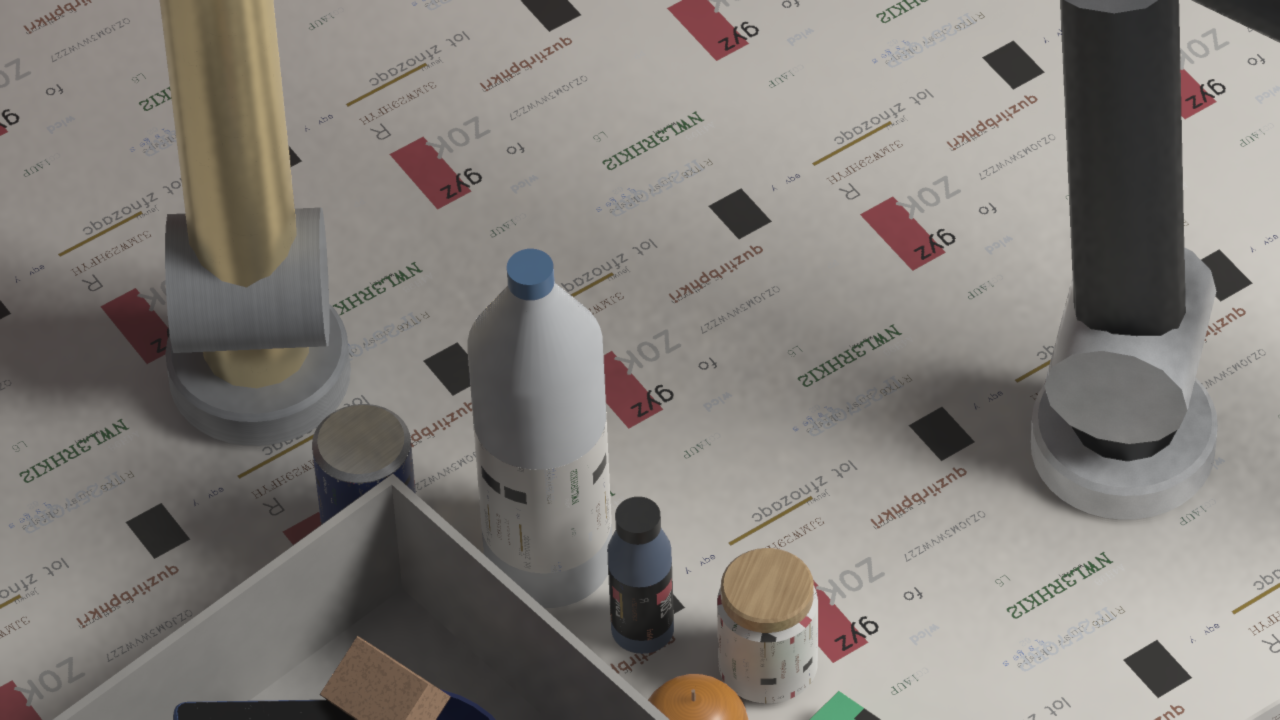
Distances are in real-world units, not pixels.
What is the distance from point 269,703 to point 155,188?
54.2 centimetres

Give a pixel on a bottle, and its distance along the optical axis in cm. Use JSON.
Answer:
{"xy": [640, 578], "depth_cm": 362.8}

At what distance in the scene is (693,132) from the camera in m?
3.98

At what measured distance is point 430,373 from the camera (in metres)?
3.85

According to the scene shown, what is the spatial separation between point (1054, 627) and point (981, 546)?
83 millimetres

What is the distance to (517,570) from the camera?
3694 millimetres

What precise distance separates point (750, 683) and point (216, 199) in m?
0.48

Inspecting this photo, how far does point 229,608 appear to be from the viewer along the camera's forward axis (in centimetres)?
358.7

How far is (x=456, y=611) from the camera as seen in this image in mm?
3677

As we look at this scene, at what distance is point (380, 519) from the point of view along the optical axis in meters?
3.65

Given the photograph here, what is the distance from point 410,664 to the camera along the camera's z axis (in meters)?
3.69

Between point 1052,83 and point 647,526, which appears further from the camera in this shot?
point 1052,83

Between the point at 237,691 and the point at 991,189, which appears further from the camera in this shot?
the point at 991,189

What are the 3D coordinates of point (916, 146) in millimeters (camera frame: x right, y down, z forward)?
(199, -154, 3967)

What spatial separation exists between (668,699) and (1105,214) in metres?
0.43

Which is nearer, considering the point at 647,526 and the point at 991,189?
the point at 647,526

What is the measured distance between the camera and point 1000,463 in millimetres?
3787

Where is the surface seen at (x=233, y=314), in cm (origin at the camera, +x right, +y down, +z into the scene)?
(-27.5, -3.1, 372.4)

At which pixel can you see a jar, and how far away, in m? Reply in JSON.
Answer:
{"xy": [767, 626], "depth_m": 3.596}
